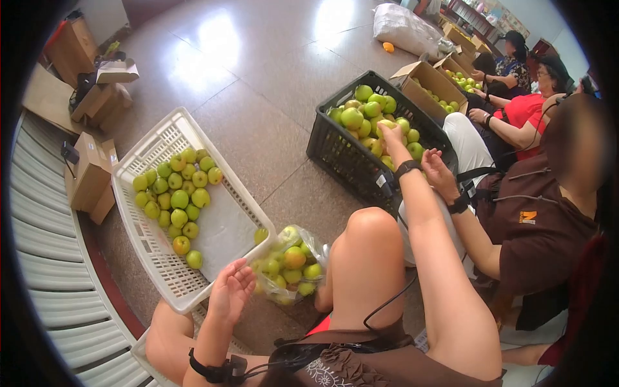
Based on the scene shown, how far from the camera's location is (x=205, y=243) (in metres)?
0.64

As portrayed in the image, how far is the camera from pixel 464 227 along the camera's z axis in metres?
0.34

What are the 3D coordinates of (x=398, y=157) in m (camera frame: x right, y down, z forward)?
(0.197, -0.066, 0.418)

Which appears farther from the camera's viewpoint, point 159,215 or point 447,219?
point 159,215

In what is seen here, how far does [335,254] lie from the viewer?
1.146ft

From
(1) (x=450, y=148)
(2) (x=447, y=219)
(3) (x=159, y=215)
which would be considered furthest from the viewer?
(1) (x=450, y=148)

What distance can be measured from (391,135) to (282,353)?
1.860 ft

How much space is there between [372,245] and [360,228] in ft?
0.12

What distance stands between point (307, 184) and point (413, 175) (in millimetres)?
479

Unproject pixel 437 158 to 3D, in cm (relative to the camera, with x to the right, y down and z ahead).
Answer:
(27.7, -6.2, 37.1)

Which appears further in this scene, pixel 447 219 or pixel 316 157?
pixel 316 157

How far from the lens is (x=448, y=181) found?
0.36 metres

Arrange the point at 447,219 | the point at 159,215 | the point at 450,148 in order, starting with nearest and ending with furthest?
the point at 447,219
the point at 159,215
the point at 450,148

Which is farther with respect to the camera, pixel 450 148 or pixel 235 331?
pixel 450 148

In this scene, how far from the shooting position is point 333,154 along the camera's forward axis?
0.69 m

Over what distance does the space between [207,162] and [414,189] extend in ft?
2.28

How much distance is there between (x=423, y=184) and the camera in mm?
331

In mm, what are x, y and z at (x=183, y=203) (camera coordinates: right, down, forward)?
(-462, 59, 602)

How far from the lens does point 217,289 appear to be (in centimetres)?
25.3

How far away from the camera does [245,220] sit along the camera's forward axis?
697mm

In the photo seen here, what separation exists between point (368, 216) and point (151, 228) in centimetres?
66.2

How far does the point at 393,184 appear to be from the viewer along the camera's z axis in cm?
39.8

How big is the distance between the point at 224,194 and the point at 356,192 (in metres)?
0.52
